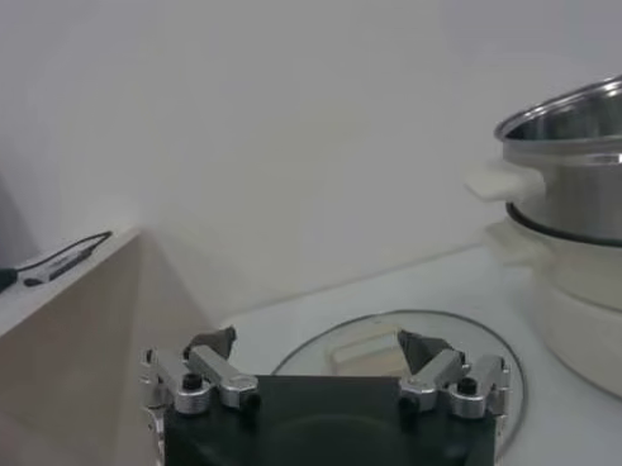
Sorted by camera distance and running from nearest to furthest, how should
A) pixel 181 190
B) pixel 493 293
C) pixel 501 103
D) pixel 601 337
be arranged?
pixel 601 337 < pixel 493 293 < pixel 501 103 < pixel 181 190

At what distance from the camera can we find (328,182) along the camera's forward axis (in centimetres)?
65.7

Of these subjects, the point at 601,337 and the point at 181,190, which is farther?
the point at 181,190

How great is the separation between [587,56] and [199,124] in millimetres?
561

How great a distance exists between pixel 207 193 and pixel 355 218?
9.57 inches

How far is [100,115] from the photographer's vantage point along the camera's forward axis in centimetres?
64.5

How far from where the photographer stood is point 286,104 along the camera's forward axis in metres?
0.623

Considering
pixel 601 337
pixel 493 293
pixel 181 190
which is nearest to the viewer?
pixel 601 337

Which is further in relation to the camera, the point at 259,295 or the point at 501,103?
the point at 259,295

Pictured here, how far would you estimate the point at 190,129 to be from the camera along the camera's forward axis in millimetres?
644

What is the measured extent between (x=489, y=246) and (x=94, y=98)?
0.603m

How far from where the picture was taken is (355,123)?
0.626 m

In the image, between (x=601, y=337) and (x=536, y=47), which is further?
(x=536, y=47)

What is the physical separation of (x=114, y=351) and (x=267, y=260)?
35.3 cm

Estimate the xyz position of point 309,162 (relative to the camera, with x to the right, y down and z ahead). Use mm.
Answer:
(-2, -109, 648)

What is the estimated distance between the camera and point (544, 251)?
0.341 metres

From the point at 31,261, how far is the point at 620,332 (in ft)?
2.566

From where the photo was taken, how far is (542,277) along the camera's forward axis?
375 mm

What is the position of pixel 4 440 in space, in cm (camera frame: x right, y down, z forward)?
(-64.7, 43.6, 85.4)

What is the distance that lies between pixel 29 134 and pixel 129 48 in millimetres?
224

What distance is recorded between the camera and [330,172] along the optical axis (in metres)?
0.652

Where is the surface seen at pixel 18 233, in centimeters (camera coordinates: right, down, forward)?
(-51.2, 0.1, 71.2)

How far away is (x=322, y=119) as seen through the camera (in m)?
0.628
